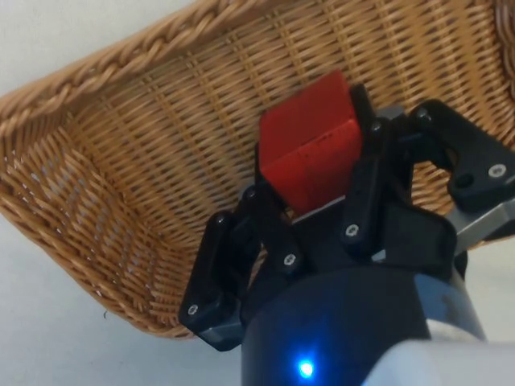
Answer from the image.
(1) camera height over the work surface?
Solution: About 27.0 centimetres
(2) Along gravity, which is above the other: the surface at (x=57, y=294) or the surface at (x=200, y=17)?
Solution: The surface at (x=200, y=17)
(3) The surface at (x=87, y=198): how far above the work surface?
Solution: About 3.0 centimetres
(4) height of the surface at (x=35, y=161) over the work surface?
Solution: About 4.0 centimetres
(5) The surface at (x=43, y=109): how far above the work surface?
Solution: About 6.3 centimetres
